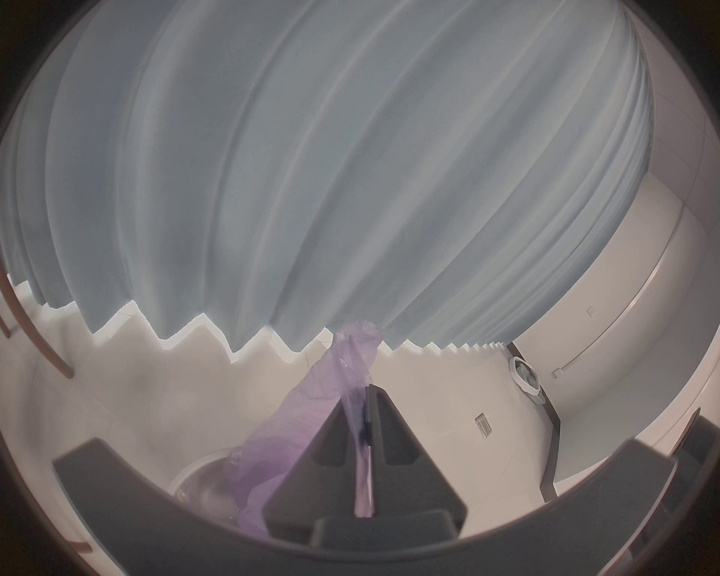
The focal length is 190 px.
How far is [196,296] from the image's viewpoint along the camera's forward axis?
1.248 ft

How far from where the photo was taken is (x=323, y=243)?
351mm

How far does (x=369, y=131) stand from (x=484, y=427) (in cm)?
119.4

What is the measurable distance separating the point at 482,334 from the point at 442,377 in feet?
1.58

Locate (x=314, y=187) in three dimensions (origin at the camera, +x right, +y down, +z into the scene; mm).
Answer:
(-71, -158, 277)

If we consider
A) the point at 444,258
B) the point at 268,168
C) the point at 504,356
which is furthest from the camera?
the point at 504,356

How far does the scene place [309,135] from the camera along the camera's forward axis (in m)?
0.18

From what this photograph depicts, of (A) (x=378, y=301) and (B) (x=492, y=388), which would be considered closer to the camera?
(A) (x=378, y=301)

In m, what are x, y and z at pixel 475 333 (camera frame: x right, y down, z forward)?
(0.682, 0.260, 1.023)

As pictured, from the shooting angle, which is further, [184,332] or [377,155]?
[184,332]

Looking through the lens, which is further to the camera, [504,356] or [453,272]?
[504,356]

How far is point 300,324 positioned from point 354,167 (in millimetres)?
368

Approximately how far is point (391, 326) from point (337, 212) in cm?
48.1

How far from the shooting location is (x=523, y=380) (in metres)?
1.24

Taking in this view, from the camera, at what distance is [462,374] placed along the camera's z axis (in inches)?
37.24

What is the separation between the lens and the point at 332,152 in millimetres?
246

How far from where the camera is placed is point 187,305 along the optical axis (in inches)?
14.27

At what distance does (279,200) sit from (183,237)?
0.678 feet

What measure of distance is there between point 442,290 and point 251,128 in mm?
607

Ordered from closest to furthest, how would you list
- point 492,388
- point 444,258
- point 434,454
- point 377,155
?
point 377,155 → point 444,258 → point 434,454 → point 492,388

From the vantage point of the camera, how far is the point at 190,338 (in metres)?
0.39

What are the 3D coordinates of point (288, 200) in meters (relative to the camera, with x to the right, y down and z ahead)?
(-0.097, -0.122, 0.244)

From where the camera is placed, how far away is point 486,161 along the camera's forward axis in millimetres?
317
